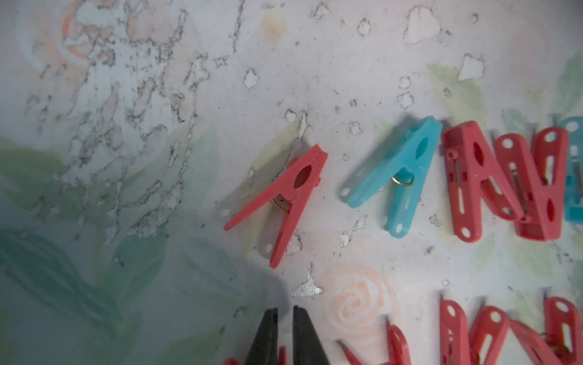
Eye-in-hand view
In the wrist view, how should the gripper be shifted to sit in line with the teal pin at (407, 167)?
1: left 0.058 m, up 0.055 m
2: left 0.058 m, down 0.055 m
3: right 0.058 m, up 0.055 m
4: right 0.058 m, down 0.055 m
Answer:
3
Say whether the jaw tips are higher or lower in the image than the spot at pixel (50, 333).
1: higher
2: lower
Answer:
1
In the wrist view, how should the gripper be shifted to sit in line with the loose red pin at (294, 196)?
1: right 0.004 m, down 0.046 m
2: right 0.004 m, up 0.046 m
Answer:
2
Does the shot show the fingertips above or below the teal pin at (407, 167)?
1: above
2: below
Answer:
2
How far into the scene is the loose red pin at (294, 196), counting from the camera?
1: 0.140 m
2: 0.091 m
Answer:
2
